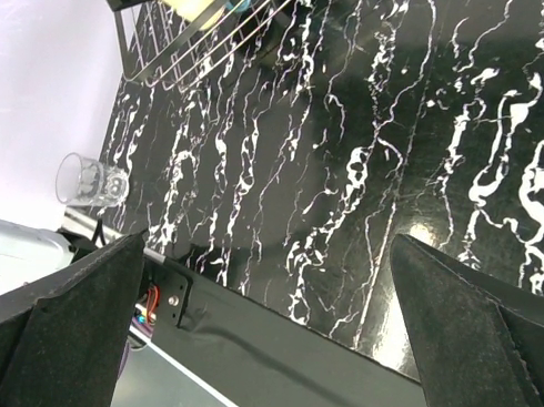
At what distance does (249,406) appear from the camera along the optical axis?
504 millimetres

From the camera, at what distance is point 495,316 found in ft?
0.27

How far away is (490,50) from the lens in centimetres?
39.5

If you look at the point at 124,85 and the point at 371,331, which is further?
the point at 124,85

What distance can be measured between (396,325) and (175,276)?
12.59 inches

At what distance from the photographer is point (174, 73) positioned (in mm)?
697

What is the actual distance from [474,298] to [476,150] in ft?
1.11

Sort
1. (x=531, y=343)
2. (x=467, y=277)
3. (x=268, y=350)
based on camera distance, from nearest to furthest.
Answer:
(x=531, y=343) → (x=467, y=277) → (x=268, y=350)

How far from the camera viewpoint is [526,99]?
371 mm

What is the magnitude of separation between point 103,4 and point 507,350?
91.0cm

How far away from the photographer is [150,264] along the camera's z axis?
25.42 inches

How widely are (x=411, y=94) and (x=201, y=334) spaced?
0.39m

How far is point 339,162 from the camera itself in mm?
480

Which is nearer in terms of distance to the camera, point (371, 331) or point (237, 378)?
point (371, 331)

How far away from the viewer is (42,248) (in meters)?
0.51

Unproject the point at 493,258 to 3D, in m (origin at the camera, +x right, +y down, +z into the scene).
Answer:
(0.189, 0.047, 0.370)

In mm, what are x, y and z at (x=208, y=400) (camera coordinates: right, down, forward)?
(-79, 245, 544)

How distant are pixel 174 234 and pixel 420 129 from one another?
375 millimetres

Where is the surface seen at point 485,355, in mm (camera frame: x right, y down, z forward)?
(43, 31, 88)

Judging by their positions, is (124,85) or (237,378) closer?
(237,378)

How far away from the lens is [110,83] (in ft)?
2.70

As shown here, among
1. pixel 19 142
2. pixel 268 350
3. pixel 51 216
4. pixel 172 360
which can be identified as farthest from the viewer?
pixel 51 216
